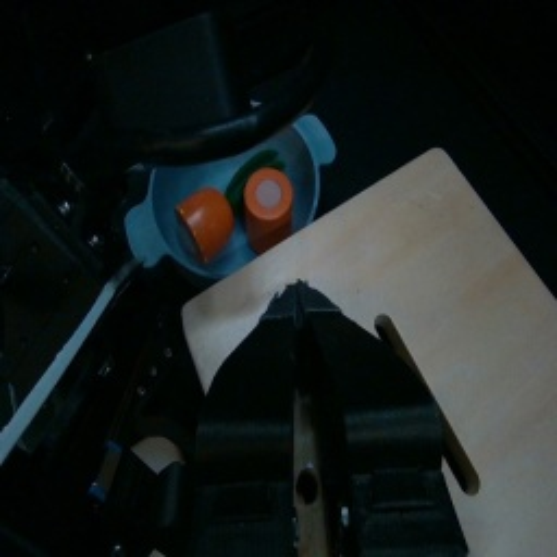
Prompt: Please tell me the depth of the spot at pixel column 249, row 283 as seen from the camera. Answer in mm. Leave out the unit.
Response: 127

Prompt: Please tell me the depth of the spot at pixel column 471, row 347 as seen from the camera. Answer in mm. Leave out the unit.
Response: 118

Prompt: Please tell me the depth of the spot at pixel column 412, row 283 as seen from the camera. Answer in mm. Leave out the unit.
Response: 128

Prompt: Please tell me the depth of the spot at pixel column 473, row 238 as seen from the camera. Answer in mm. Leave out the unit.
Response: 131

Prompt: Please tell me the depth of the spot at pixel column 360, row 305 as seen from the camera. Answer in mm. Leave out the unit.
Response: 124

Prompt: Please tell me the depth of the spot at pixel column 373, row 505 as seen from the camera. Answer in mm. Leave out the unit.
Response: 68

